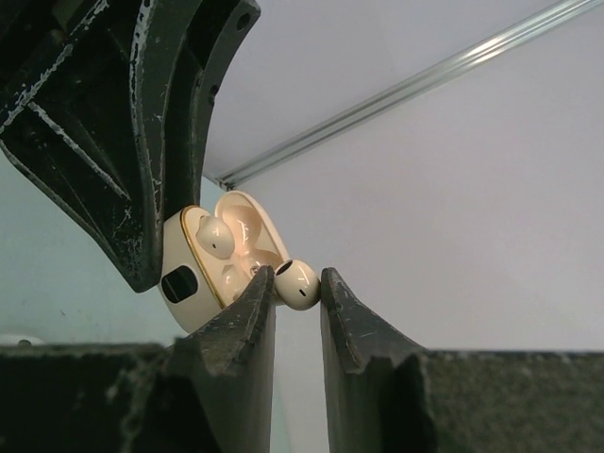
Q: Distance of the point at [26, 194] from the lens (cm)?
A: Roughly 45.7 centimetres
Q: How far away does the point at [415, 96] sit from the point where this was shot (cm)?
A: Roughly 86.4 centimetres
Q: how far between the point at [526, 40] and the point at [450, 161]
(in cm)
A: Roughly 28.5 centimetres
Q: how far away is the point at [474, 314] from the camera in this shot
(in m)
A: Roughly 0.682 metres
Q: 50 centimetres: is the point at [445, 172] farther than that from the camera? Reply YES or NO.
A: YES
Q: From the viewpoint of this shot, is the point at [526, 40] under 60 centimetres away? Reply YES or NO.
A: NO
